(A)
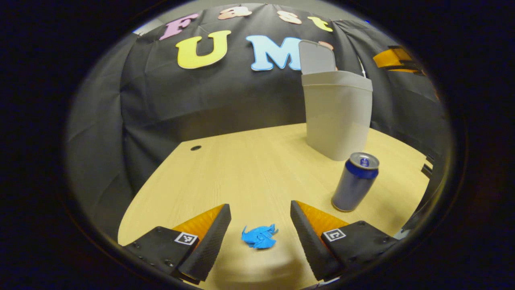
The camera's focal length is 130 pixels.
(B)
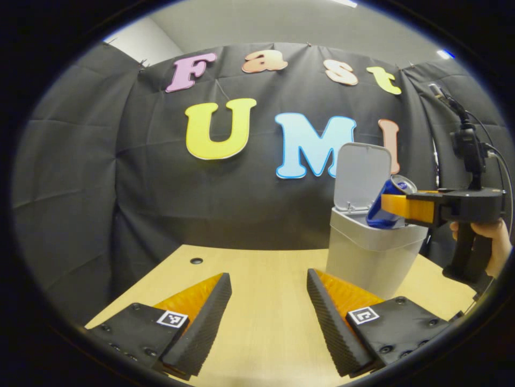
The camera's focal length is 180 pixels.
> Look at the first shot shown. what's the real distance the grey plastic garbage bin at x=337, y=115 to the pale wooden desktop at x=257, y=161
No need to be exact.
Estimated: 0.30 metres.
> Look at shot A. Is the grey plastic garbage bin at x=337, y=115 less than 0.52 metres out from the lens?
yep
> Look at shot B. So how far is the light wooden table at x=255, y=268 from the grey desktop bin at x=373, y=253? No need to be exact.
About 0.48 metres, straight-line.
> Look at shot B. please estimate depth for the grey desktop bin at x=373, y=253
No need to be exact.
Maybe 0.25 metres.
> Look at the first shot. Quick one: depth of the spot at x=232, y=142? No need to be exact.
I'd say 0.61 metres.
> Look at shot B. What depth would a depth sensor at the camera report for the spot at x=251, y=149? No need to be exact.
Somewhere near 0.74 metres.
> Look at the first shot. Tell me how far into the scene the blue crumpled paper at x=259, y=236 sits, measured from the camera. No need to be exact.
It's roughly 0.15 metres from the lens.
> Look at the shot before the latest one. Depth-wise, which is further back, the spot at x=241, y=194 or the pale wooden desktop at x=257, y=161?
The pale wooden desktop at x=257, y=161 is farther.
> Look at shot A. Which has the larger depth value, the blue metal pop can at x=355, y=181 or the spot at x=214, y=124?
The more distant is the spot at x=214, y=124.
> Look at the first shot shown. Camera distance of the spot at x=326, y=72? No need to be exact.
Its depth is about 0.27 metres.
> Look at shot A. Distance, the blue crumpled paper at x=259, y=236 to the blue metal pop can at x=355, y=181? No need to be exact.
~0.18 metres
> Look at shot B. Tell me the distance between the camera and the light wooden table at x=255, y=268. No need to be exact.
Close to 0.62 metres.
